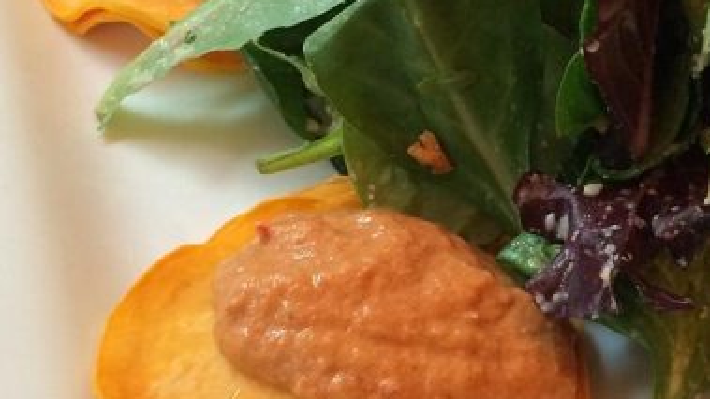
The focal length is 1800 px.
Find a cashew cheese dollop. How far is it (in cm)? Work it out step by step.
Location: (390, 330)
Edge pixels: (218, 270), (574, 394)
Size in the image = √((574 - 218)² + (394 - 270)²) = 377 px
Real size ≈ 5.8 cm
Depth = focal length · real size / size in the image = 1800 · 5.8 / 377 = 27.7 cm
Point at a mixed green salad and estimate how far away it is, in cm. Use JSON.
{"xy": [609, 8], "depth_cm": 28.4}
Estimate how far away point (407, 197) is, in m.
0.306
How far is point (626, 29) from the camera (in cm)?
28.6
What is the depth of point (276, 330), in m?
0.276
